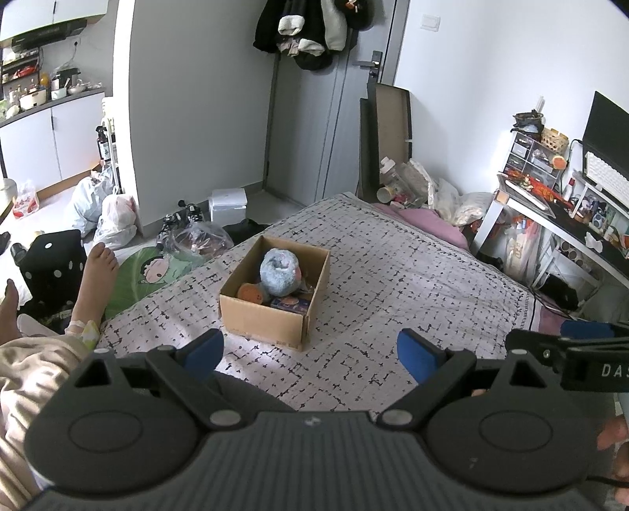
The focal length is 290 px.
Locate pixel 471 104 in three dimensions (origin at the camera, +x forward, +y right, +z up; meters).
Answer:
(0.956, 0.664, 0.657)

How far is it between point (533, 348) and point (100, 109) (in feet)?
8.674

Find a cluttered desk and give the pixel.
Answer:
[550, 208]

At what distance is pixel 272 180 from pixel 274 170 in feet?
0.244

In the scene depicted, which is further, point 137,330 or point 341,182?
point 341,182

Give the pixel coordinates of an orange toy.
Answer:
(251, 293)

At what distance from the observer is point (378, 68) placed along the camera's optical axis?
113.1 centimetres

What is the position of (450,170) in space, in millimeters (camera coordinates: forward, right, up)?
(1158, 619, 412)

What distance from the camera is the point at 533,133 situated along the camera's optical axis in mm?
774

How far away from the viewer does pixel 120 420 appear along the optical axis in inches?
1.93

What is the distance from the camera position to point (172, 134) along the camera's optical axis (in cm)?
123.0

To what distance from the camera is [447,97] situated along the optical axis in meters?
1.012

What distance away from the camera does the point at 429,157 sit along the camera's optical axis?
1.202 meters

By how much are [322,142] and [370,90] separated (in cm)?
64.6

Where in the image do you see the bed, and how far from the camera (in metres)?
(393, 275), 0.686 metres

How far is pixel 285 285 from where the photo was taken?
515mm

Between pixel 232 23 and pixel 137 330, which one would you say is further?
pixel 232 23

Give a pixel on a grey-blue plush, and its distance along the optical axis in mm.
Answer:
(280, 273), 512 mm

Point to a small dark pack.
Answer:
(291, 304)

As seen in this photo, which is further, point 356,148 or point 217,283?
point 356,148

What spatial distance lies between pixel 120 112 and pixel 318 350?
136.7 centimetres

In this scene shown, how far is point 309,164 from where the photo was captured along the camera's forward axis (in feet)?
5.420
